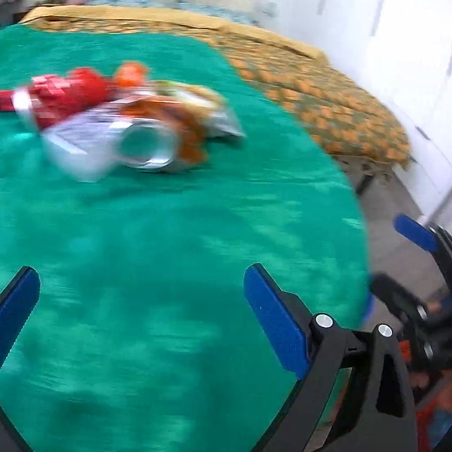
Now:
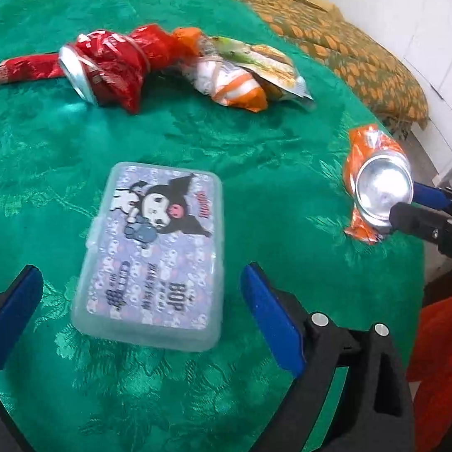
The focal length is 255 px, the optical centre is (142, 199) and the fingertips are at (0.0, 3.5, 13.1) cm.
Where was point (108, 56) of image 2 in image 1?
[55, 96]
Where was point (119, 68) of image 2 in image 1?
[63, 106]
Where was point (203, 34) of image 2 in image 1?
[147, 78]
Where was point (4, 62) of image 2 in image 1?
out of view
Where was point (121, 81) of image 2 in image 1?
[62, 116]
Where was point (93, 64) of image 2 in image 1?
[41, 102]
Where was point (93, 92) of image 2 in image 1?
[37, 124]
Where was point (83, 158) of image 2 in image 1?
[19, 173]
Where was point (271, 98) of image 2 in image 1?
[204, 135]
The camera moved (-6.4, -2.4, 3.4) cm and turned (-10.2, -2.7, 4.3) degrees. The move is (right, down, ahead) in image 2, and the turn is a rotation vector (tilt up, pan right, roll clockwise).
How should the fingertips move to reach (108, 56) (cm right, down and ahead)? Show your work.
In image 1: (55, 96)
Lens distortion: too large to triangulate
Depth: about 18.9 cm
Right of the camera: about -2.8 cm
Down from the camera: about -12.1 cm
Offset = (right, down, depth) - fingertips = (-2.8, -12.1, 18.9) - (0.0, 3.5, 13.1) = (-2.8, -15.6, 5.8) cm
Would closing now pinch that exact spot? no
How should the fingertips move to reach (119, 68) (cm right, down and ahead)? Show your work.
In image 1: (63, 106)
Lens distortion: too large to triangulate
Depth: about 18.9 cm
Right of the camera: about -1.9 cm
Down from the camera: about -10.8 cm
Offset = (right, down, depth) - fingertips = (-1.9, -10.8, 18.9) - (0.0, 3.5, 13.1) = (-1.9, -14.3, 5.8) cm
Would closing now pinch that exact spot? no
